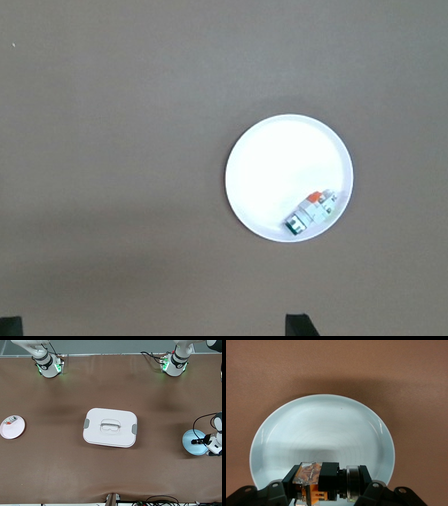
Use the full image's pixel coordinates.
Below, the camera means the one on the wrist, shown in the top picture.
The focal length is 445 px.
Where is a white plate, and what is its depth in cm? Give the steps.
Location: (273, 166)
Edges: (225, 178), (353, 178)
Size in pixels = 353 − 225 = 128 px
Actual size ≈ 18.5 cm
Depth = focal length × actual size / size in pixels = 445 × 18.5 / 128 = 64.3 cm
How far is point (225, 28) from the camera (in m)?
0.639
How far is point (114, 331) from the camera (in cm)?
67.1
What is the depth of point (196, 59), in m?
0.643
